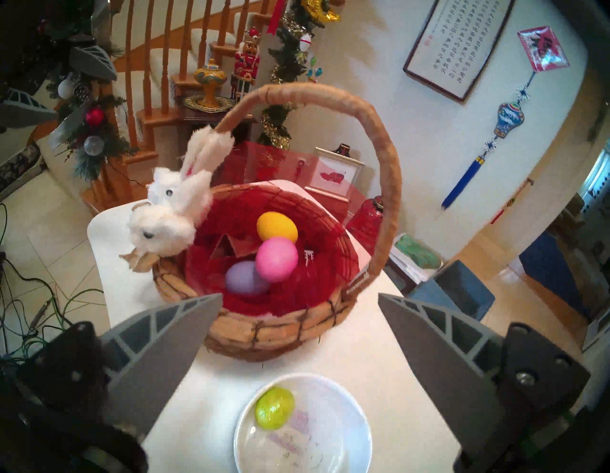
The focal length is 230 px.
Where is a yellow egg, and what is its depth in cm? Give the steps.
Pixel: (272, 224)
Edges: (256, 225), (296, 228)
Apparent span = √((296 − 256)² + (228 − 225)²) = 40 px
Actual span ≈ 4.5 cm
Distance = focal length × actual span / apparent span = 230 × 4.5 / 40 = 25.9 cm
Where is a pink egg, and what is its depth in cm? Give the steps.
Pixel: (276, 255)
Edges: (262, 277), (290, 240)
Apparent span = √((290 − 262)² + (277 − 240)²) = 46 px
Actual span ≈ 4.4 cm
Distance = focal length × actual span / apparent span = 230 × 4.4 / 46 = 22.0 cm
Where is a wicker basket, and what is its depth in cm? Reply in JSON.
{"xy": [244, 337], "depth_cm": 18.8}
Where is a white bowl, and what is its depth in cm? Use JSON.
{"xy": [325, 436], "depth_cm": 22.8}
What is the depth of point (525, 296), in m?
1.90
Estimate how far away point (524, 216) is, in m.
1.81
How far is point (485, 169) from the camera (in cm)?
106.1
